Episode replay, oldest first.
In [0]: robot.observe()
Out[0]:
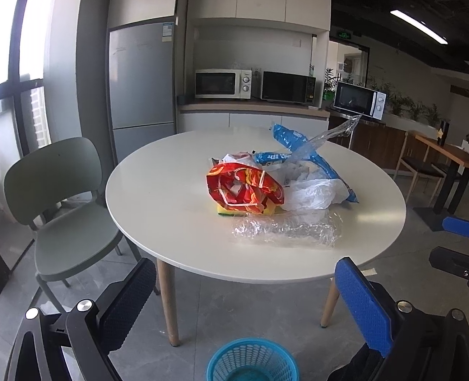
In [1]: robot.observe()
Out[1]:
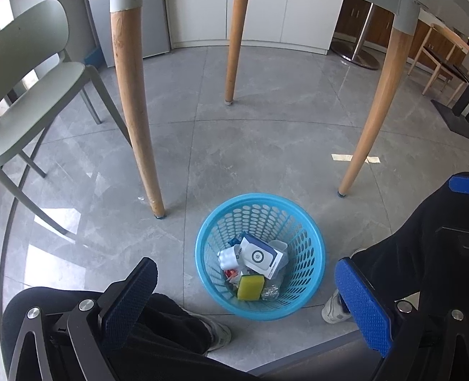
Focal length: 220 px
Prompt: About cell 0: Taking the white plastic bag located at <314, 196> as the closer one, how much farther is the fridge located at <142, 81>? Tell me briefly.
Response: About 1034 mm.

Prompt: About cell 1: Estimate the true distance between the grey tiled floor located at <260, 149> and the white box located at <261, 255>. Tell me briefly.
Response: About 480 mm.

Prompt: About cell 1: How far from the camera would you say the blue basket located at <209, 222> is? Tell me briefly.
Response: Maybe 454 mm.

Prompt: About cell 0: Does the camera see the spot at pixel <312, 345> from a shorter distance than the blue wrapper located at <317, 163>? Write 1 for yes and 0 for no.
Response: 0

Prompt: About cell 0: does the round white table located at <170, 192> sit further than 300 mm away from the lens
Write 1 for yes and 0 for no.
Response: 1

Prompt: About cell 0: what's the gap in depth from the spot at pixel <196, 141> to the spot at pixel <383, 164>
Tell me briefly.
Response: Something like 1617 mm.

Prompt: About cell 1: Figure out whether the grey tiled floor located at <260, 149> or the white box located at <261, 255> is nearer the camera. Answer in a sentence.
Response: The white box is in front.

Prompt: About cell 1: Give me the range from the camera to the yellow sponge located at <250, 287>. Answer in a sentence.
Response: That's 506 mm.

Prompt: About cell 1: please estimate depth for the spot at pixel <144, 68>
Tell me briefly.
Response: 1240 mm.

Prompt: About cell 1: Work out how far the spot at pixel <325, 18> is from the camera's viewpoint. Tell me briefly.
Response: Approximately 1093 mm.

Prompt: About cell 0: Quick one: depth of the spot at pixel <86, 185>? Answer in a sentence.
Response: The spot at pixel <86, 185> sits about 861 mm away.

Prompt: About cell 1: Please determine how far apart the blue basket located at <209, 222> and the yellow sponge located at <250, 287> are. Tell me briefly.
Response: ~201 mm

